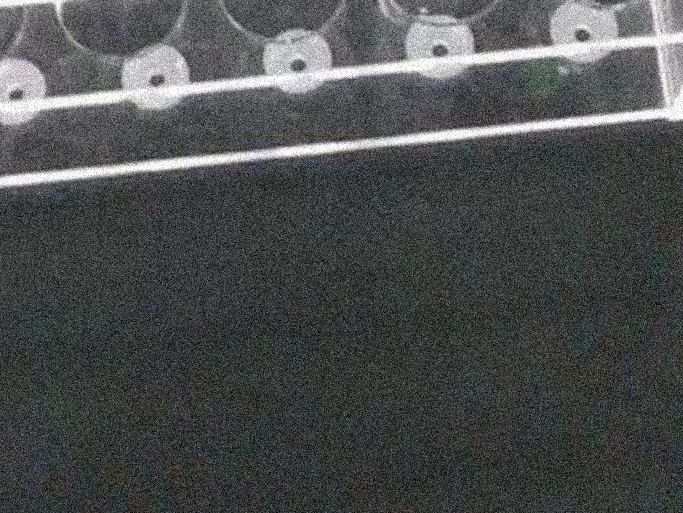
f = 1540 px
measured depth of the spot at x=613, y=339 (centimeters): 24.6
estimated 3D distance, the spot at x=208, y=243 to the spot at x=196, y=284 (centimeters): 0.7
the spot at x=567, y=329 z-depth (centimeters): 24.6
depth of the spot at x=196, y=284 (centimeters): 25.0
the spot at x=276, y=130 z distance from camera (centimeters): 25.6
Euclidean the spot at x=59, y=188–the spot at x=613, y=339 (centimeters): 9.4
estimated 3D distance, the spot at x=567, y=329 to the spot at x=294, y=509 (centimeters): 5.2
